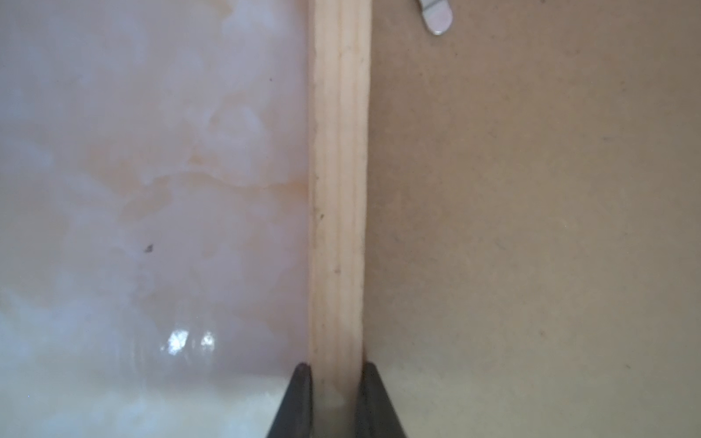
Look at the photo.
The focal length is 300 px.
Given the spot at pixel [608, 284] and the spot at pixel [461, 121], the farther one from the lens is the spot at pixel [608, 284].
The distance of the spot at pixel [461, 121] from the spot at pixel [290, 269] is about 0.069 meters.
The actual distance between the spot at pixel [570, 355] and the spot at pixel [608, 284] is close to 0.029 meters.
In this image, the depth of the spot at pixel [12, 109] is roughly 0.070 meters.
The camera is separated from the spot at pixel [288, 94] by 0.083 meters.
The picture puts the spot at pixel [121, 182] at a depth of 0.078 meters.
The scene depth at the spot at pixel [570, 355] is 0.120 meters.
